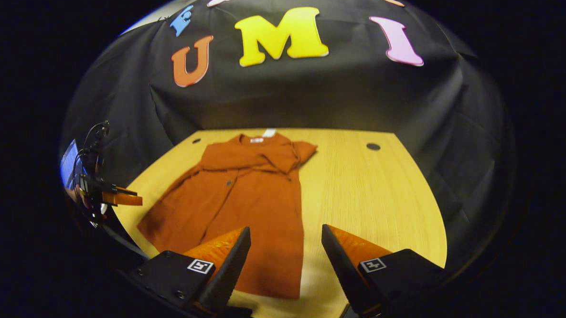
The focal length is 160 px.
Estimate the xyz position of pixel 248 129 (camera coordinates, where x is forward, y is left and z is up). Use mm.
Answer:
(776, 184, 178)

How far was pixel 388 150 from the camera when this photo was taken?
47.6cm

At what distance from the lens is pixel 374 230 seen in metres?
0.232

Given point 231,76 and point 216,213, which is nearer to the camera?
point 216,213

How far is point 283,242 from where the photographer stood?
241 mm

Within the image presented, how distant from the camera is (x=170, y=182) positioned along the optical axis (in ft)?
1.345

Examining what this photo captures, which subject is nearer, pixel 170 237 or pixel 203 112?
pixel 170 237

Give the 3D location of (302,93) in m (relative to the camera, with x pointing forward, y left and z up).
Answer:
(0.560, -0.075, 0.301)

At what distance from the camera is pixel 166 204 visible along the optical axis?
0.315m

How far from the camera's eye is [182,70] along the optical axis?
56.8 cm

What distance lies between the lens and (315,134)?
642 mm

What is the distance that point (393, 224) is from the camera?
0.759 feet

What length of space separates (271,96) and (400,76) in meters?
0.564

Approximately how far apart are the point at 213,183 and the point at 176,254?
35.0cm

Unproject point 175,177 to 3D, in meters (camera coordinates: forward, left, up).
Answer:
(0.435, 0.377, -0.073)

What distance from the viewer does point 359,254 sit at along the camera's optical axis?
7.8 centimetres

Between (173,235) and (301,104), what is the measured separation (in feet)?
2.182

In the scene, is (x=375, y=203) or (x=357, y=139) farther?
(x=357, y=139)

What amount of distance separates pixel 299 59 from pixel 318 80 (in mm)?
123

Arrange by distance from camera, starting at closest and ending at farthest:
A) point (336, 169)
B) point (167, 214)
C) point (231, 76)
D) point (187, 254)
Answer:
point (187, 254) → point (167, 214) → point (336, 169) → point (231, 76)

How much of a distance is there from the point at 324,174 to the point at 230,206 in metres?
0.263

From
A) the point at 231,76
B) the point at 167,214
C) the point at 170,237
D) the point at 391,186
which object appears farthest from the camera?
the point at 231,76

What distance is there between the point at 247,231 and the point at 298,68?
598 mm
